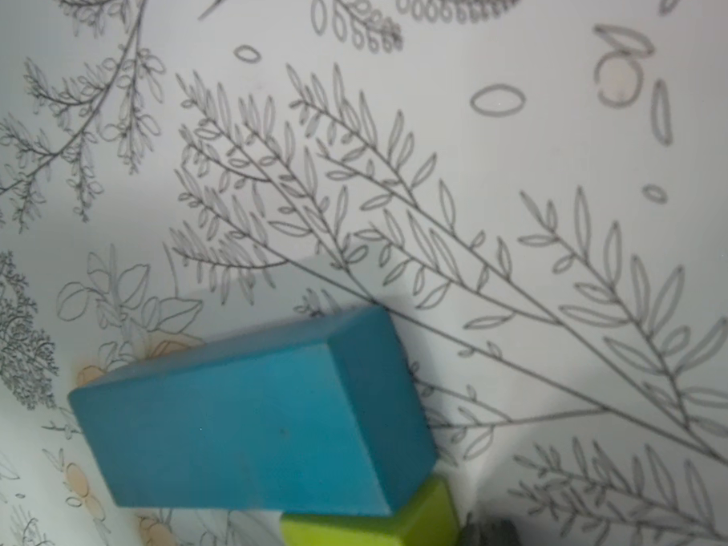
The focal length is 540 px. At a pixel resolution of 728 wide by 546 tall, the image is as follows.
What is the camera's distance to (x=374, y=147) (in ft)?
0.283

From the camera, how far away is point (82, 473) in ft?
0.642

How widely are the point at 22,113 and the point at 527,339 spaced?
0.133 meters

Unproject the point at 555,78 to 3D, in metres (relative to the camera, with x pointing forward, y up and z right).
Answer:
(0.065, 0.023, 0.025)

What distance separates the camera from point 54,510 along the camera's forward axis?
22.0cm

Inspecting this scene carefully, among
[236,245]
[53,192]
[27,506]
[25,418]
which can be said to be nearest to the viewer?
[236,245]

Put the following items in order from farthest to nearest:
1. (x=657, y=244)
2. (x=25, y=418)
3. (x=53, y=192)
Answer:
(x=25, y=418) → (x=53, y=192) → (x=657, y=244)

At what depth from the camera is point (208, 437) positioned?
0.369ft

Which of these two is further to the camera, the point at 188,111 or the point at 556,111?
the point at 188,111

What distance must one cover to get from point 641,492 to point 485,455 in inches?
1.01

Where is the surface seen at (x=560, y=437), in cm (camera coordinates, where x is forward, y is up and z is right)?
(8.1, -2.4, 3.1)

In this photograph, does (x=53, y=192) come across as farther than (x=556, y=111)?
Yes

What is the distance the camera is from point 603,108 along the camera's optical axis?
62 mm

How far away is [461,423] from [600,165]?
0.158 feet

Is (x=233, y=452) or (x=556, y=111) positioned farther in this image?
(x=233, y=452)

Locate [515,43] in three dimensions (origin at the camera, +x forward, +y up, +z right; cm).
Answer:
(6.7, 2.8, 2.0)

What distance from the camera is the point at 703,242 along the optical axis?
59mm

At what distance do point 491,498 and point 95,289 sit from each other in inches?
4.40

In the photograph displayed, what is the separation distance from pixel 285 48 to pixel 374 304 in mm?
42

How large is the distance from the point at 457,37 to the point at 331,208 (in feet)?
0.117

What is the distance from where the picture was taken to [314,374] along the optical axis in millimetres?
88

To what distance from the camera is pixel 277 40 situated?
0.092 metres

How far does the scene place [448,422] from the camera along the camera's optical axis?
94mm
